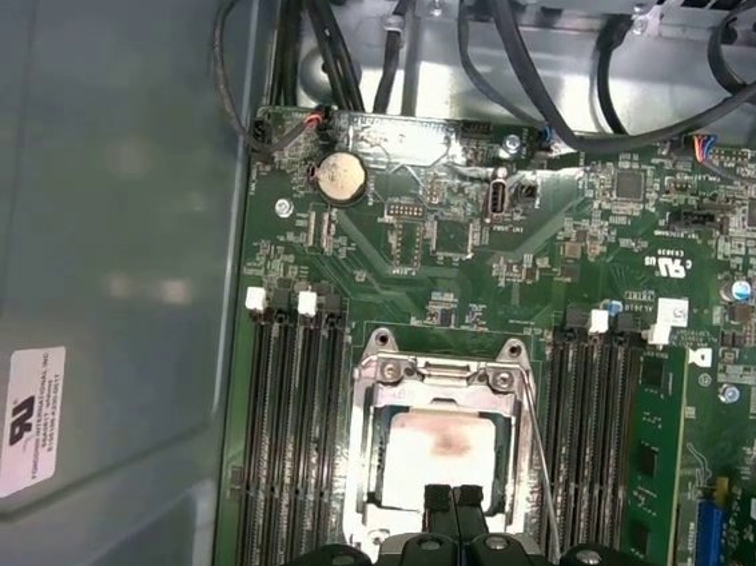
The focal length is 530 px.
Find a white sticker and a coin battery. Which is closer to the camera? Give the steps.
White sticker: pixel (31, 418), depth ~ 11.2 cm
Coin battery: pixel (337, 176), depth ~ 21.9 cm
Comparison: 11.2 < 21.9
Closer to the camera: white sticker
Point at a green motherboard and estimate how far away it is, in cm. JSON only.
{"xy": [441, 263], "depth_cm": 22.4}
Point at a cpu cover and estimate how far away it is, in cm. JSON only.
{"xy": [436, 374], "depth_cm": 21.7}
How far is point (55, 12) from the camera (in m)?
0.104
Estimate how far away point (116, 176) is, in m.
0.133
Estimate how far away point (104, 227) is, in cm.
13.1
